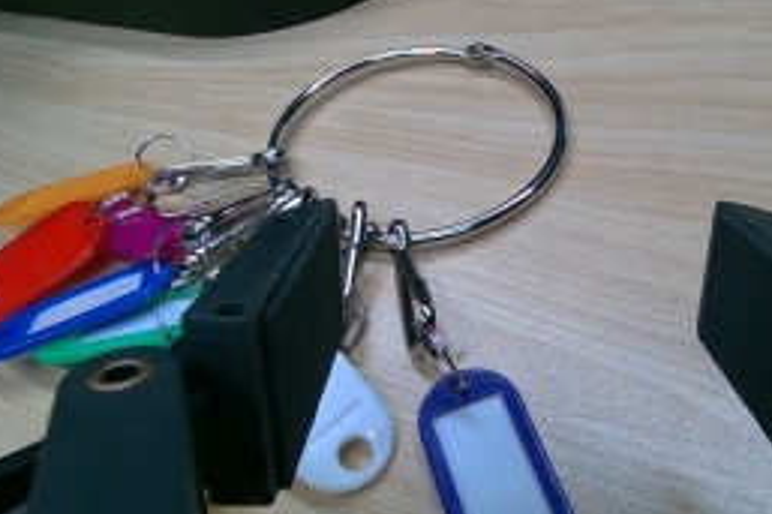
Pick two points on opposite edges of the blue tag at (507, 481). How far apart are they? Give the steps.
Actual span ~ 2.1 cm
Opposite edges: (442, 503), (550, 467)
Span in pixels = sqrt((550 - 442)**2 + (503 - 467)**2) = 114 px
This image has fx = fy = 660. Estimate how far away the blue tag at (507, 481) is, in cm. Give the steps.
Depth = focal length * actual span / span in pixels = 660 * 2.1 / 114 = 12.2 cm
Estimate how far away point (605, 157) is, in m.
0.179
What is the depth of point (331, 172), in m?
0.189
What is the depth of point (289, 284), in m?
0.078
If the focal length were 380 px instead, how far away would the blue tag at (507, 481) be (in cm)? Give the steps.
Depth = focal length * actual span / span in pixels = 380 * 2.1 / 114 = 7.0 cm
